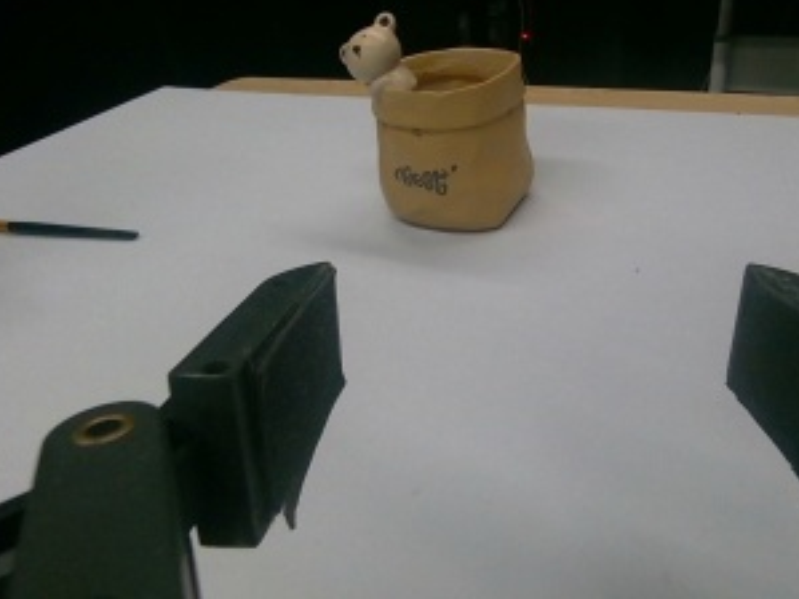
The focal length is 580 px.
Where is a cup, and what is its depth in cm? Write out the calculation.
Pixel: (452, 143)
Edges: (379, 149), (525, 133)
Size in pixels = sqrt((525 - 379)^2 + (149 - 133)^2) = 147 px
Physical size ≈ 7.5 cm
Depth = focal length * physical size / size in pixels = 580 * 7.5 / 147 = 29.6 cm
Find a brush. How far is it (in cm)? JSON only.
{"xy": [41, 228], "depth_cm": 38.2}
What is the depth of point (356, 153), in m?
0.420
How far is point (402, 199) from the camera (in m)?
0.308
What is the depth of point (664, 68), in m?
1.636
